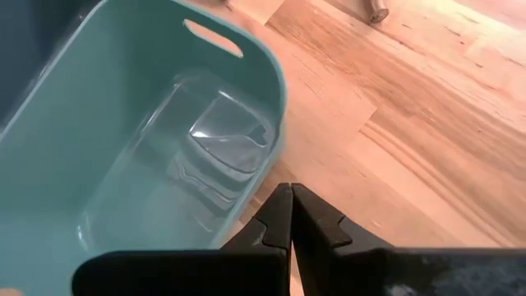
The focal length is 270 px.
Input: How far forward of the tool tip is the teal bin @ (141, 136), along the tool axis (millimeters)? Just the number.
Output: 122
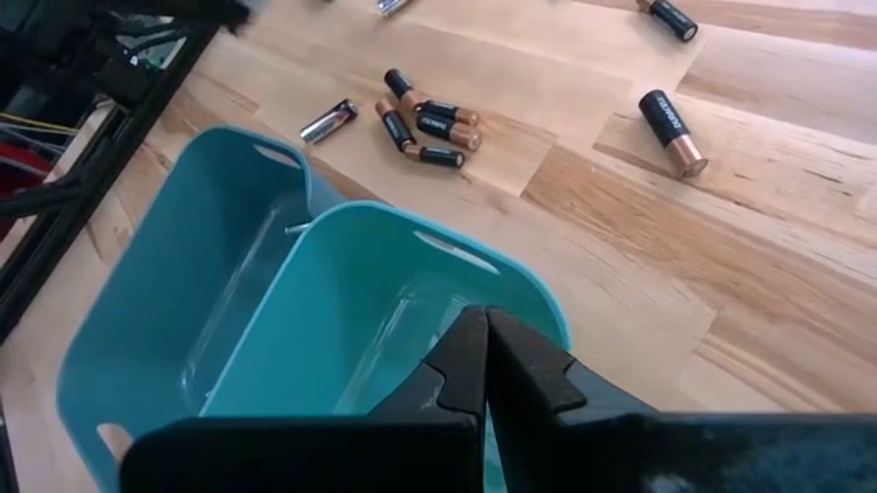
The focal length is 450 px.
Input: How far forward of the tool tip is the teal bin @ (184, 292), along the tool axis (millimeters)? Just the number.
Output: 193
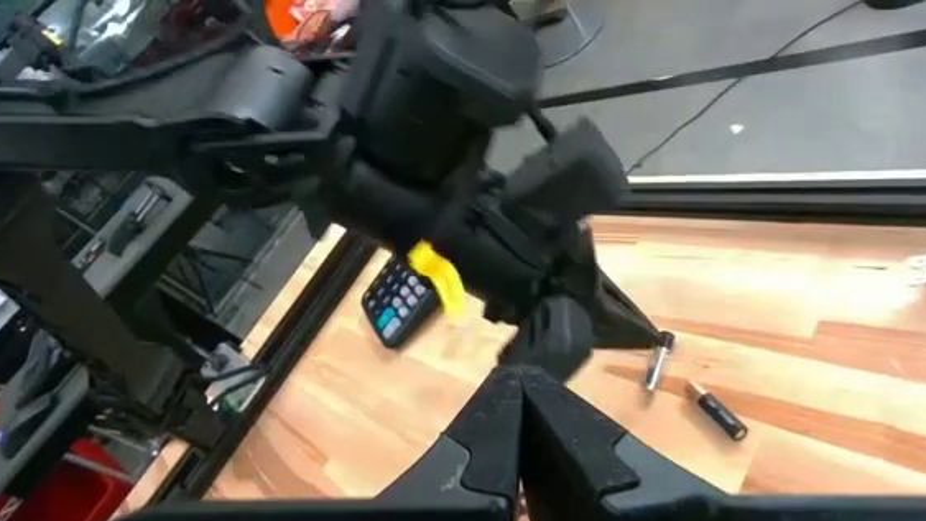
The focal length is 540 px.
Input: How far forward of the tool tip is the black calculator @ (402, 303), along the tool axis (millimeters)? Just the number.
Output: 416
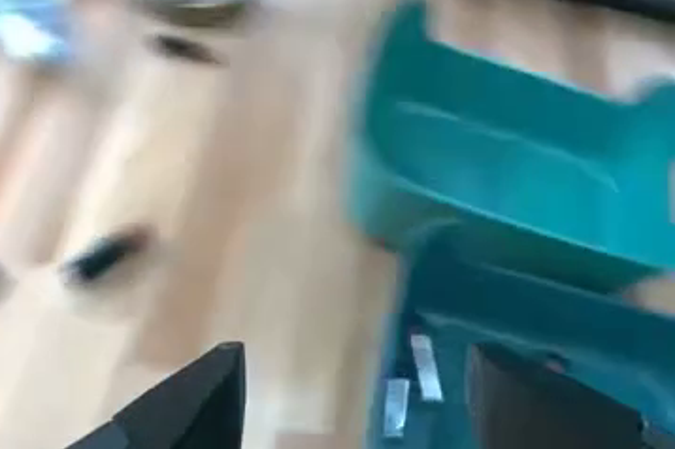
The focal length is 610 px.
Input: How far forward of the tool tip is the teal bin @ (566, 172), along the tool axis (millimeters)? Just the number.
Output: 321
